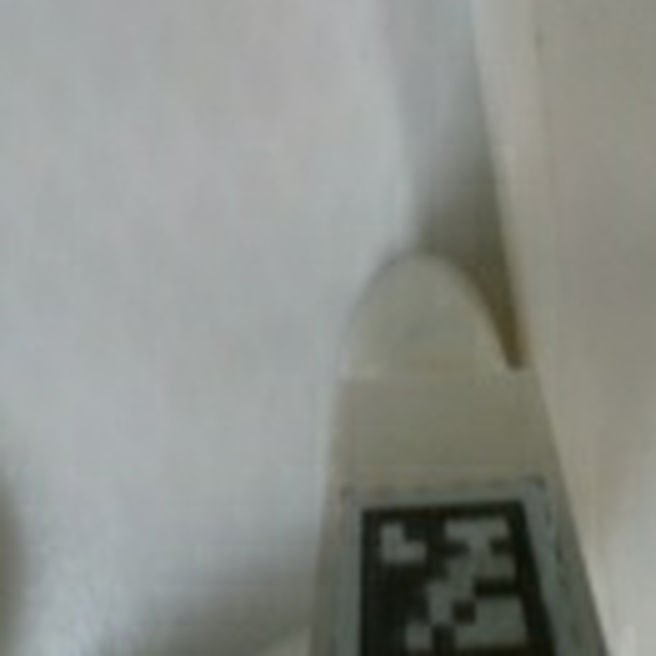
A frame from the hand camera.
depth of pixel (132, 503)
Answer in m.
0.157
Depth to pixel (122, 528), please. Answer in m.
0.158
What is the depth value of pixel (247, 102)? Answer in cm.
14.3
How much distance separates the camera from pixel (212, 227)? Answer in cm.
14.7
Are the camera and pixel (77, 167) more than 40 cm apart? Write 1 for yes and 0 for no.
0
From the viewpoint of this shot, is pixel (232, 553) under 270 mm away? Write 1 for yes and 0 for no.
1
